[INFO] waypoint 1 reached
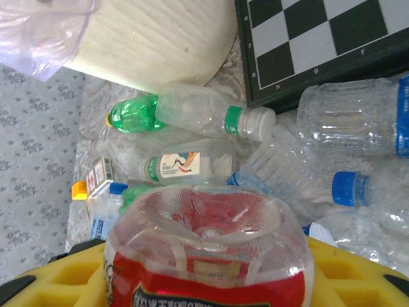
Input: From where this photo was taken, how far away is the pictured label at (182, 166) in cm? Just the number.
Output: 31.0
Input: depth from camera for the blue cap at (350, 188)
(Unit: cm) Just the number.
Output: 20.4
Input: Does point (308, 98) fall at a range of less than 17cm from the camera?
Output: no
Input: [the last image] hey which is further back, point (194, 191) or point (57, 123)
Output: point (57, 123)
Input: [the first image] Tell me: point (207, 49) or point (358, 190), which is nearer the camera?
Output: point (358, 190)
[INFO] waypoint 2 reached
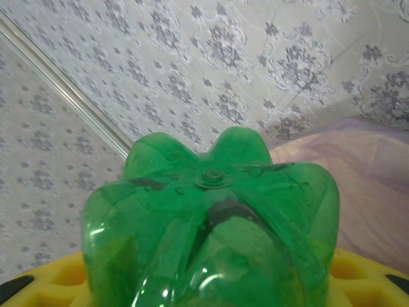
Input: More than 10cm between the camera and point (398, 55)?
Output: yes
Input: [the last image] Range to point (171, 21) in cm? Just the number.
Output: 29.4
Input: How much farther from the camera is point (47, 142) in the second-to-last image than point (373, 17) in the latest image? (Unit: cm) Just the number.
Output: 50.1
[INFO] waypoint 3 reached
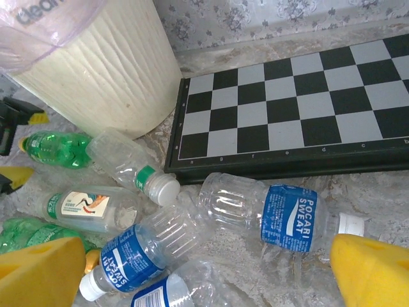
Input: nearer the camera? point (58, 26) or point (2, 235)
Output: point (58, 26)
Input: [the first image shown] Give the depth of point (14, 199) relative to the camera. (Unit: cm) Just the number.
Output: 61.4
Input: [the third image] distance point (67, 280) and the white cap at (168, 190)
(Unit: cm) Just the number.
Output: 23.4
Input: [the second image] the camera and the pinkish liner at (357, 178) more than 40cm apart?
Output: no
